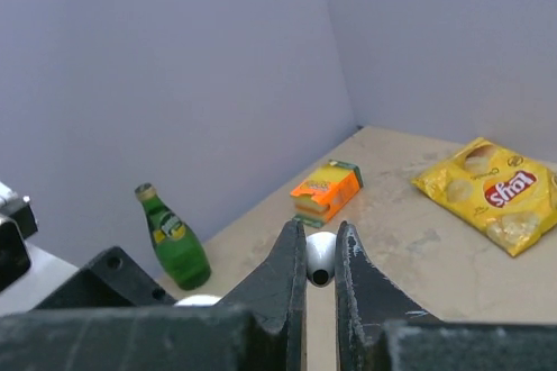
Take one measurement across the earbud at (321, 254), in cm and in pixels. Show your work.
True size ≈ 1.6 cm
Edges: (321, 232), (321, 287)
Apparent size = 287 − 232 = 55 px
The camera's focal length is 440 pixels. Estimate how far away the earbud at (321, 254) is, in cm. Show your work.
Depth = focal length × true size ÷ apparent size = 440 × 1.6 ÷ 55 = 12.8 cm
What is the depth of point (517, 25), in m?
0.66
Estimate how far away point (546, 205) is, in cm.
61.2
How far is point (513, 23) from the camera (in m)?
0.67
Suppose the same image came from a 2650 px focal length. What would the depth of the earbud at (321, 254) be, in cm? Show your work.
Depth = focal length × true size ÷ apparent size = 2650 × 1.6 ÷ 55 = 77.1 cm
